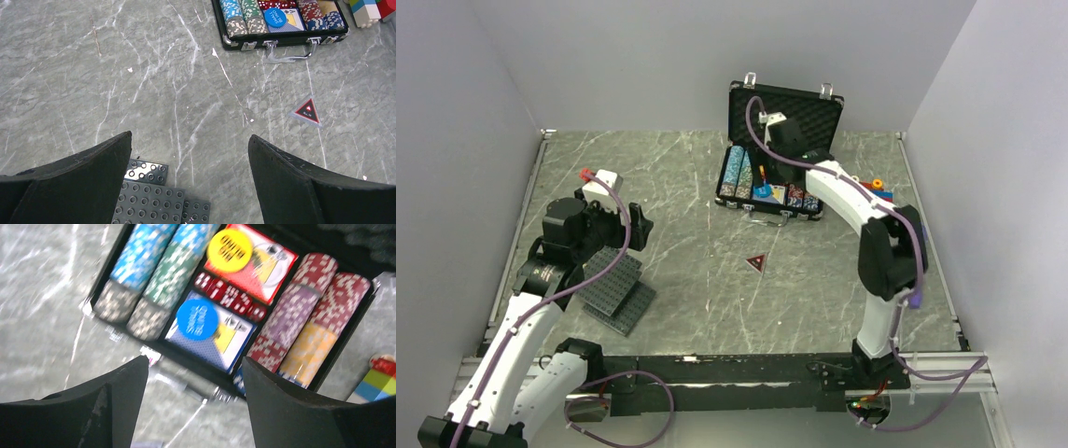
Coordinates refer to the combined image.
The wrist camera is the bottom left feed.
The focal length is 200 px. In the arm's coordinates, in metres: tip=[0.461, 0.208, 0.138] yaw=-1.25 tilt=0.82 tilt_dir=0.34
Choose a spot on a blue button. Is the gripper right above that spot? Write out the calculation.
Blue button: pixel (198, 318)
Where the gripper would land: (198, 346)
Error right in the image: about -0.001 m
Error up in the image: about 0.033 m
Image right, in the arm's axes = (cos(yaw), sin(yaw)) = (cos(-1.25), sin(-1.25)) = (0.315, -0.949)
Image up, in the arm's axes = (-sin(yaw), cos(yaw)) = (0.949, 0.315)
Move = error right * image right + error up * image up = -0.001 * (0.315, -0.949) + 0.033 * (0.949, 0.315) = (0.031, 0.011) m
Goal = tip + move = (0.461, 0.208) + (0.031, 0.011) = (0.492, 0.219) m
Length of the move = sqrt(0.031^2 + 0.011^2) = 0.033 m
Lined up (within 0.02 m)? 0.033 >= 0.02, so no
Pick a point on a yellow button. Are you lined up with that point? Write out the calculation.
Yellow button: pixel (229, 243)
Where the gripper would land: (198, 346)
Error right in the image: about 0.035 m
Error up in the image: about 0.119 m
Image right, in the arm's axes = (cos(yaw), sin(yaw)) = (cos(-1.25), sin(-1.25)) = (0.315, -0.949)
Image up, in the arm's axes = (-sin(yaw), cos(yaw)) = (0.949, 0.315)
Move = error right * image right + error up * image up = 0.035 * (0.315, -0.949) + 0.119 * (0.949, 0.315) = (0.124, 0.004) m
Goal = tip + move = (0.461, 0.208) + (0.124, 0.004) = (0.585, 0.212) m
Length of the move = sqrt(0.124^2 + 0.004^2) = 0.124 m
Lined up (within 0.02 m)? 0.124 >= 0.02, so no
